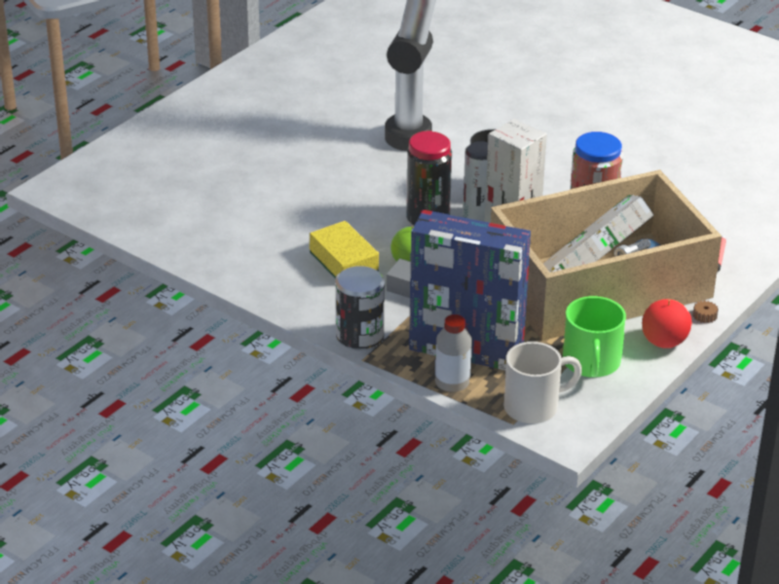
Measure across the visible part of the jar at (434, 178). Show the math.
Actual size ≈ 7.1 cm
Edge pixels: (407, 178), (451, 178)
Size in the image = 451 - 407 = 44 px
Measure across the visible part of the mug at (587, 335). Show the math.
Actual size ≈ 8.5 cm
Edge pixels: (565, 334), (622, 339)
Size in the image = √((622 - 565)² + (339 - 334)²) = 57 px
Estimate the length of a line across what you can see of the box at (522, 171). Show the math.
Actual size ≈ 9.2 cm
Edge pixels: (486, 170), (544, 172)
Size in the image = √((544 - 486)² + (172 - 170)²) = 58 px
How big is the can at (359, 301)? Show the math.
Actual size ≈ 12.7 cm
Edge pixels: (359, 266), (359, 349)
Size in the image = 349 - 266 = 83 px
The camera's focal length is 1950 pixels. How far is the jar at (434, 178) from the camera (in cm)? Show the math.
Depth = focal length · actual size / size in the image = 1950 · 7.1 / 44 = 314.7 cm
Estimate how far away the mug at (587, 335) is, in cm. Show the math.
Depth = focal length · actual size / size in the image = 1950 · 8.5 / 57 = 290.8 cm
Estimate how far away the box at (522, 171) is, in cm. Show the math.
Depth = focal length · actual size / size in the image = 1950 · 9.2 / 58 = 309.3 cm
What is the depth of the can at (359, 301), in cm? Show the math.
Depth = focal length · actual size / size in the image = 1950 · 12.7 / 83 = 298.4 cm
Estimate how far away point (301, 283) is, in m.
3.099
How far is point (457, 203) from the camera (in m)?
3.282
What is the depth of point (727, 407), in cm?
385.3
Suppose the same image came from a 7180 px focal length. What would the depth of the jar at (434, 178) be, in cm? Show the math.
Depth = focal length · actual size / size in the image = 7180 · 7.1 / 44 = 1158.6 cm
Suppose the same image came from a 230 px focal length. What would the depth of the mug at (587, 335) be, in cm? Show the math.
Depth = focal length · actual size / size in the image = 230 · 8.5 / 57 = 34.3 cm
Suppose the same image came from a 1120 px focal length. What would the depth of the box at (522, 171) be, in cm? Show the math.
Depth = focal length · actual size / size in the image = 1120 · 9.2 / 58 = 177.7 cm
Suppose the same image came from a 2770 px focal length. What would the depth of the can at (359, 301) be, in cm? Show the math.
Depth = focal length · actual size / size in the image = 2770 · 12.7 / 83 = 423.8 cm
